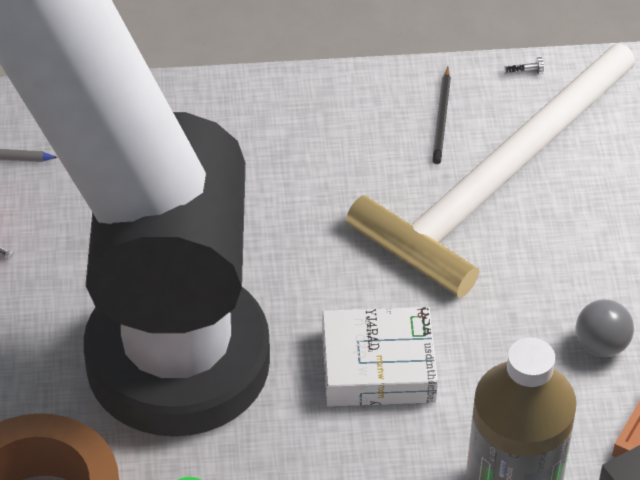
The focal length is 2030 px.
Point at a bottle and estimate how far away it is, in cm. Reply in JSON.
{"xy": [522, 418], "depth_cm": 131.4}
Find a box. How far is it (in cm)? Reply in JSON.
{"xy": [379, 356], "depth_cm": 146.8}
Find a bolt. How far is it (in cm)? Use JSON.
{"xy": [527, 67], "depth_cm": 168.5}
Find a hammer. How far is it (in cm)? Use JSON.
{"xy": [483, 181], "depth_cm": 158.2}
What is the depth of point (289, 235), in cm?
157.6
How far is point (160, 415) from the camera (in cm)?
142.9
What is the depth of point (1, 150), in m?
1.620
